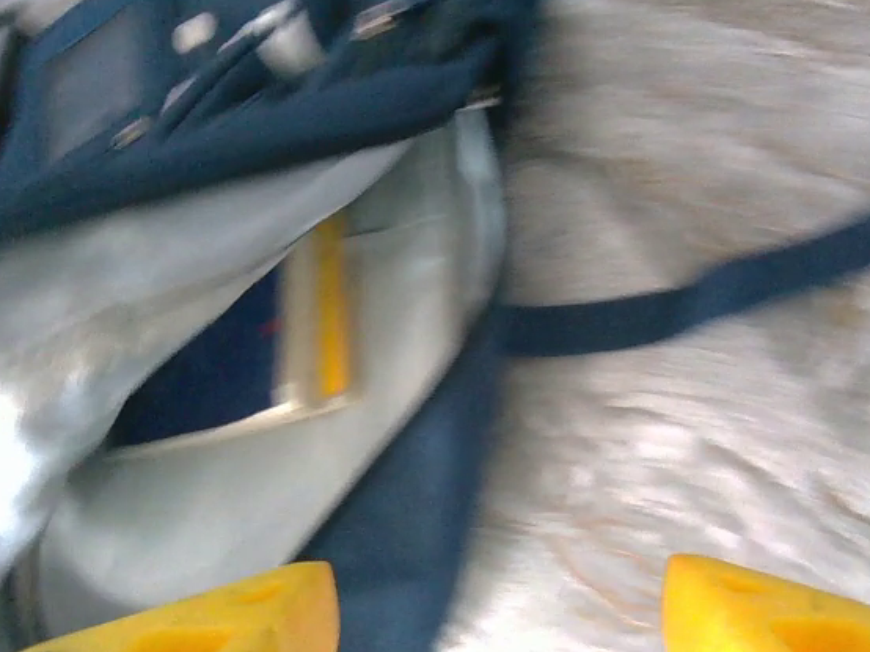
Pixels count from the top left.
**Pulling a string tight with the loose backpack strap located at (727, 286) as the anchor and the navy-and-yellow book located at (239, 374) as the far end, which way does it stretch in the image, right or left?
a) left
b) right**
a

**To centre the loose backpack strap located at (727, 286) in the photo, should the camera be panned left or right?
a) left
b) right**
b

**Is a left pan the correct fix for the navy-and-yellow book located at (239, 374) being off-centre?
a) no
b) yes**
b

